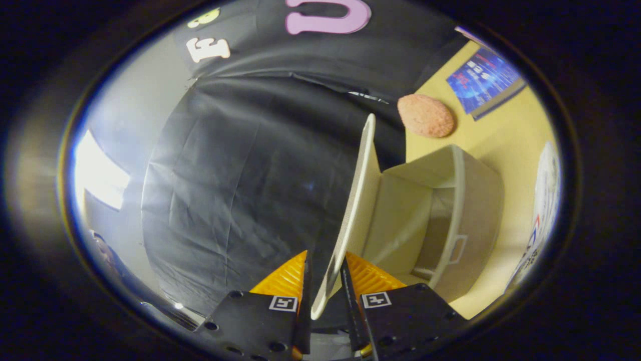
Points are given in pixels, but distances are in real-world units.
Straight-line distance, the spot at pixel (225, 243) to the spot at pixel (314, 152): 64.3 centimetres.
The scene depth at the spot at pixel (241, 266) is 63.7 centimetres.
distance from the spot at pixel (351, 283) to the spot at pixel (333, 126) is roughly 74.8 centimetres
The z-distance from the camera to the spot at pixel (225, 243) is 63.5 centimetres.
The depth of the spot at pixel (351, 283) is 8.3 centimetres.
